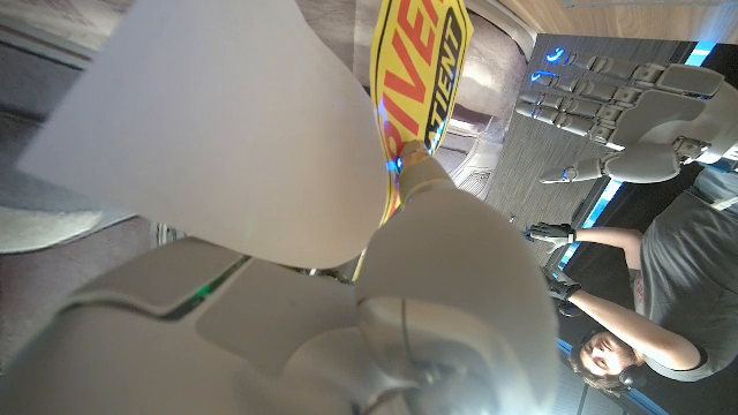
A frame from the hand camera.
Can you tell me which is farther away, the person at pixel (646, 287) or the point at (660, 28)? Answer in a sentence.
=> From the camera's viewpoint, the farther of the person at pixel (646, 287) and the point at (660, 28) is the person at pixel (646, 287).
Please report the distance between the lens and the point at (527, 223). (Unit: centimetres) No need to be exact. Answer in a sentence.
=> In this image, the depth of the point at (527, 223) is roughly 188 cm.
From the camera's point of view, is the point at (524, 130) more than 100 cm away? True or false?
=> true
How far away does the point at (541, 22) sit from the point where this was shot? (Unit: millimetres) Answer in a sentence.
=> The estimated depth of the point at (541, 22) from the camera is 646 mm.
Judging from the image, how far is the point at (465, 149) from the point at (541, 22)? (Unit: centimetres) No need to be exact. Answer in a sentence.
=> The estimated distance from the point at (541, 22) to the point at (465, 149) is 33 cm.
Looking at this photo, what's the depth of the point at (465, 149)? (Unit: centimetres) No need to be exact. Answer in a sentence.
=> Relative to the camera, the point at (465, 149) sits at a depth of 80 cm.
